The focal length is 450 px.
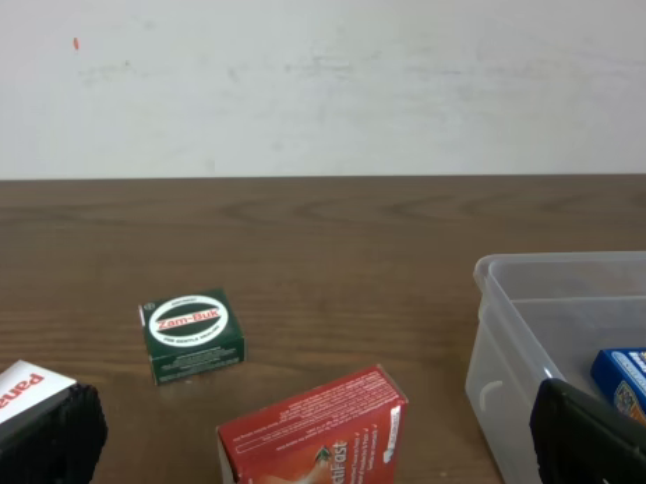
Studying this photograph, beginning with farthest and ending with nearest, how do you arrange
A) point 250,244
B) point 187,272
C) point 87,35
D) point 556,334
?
point 87,35 → point 250,244 → point 187,272 → point 556,334

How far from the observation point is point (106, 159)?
0.579 m

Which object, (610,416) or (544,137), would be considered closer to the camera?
(610,416)

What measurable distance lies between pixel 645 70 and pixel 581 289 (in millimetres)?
473

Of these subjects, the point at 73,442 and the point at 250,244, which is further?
the point at 250,244

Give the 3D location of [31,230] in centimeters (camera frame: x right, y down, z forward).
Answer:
(-31.0, -1.2, 46.7)

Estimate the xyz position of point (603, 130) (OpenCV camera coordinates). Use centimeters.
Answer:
(38.5, -15.4, 63.3)

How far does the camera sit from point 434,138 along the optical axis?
0.613 m

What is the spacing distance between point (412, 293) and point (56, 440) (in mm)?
351

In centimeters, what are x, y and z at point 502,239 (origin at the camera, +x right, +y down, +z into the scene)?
(19.4, -0.3, 49.7)

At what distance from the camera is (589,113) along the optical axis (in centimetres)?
61.8

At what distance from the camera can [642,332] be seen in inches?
12.33

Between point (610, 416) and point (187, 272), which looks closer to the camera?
point (610, 416)

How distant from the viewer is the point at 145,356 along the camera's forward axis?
1.065 feet

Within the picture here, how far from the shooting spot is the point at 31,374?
0.274 meters

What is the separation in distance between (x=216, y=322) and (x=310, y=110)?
34.5cm

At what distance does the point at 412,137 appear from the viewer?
1.996 feet

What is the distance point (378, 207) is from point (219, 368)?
0.302 metres

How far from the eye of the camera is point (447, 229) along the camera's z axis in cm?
51.0

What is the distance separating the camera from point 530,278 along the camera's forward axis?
276mm

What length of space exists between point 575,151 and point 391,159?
263mm

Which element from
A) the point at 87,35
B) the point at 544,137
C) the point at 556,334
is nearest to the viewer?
the point at 556,334

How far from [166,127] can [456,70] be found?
1.218 feet
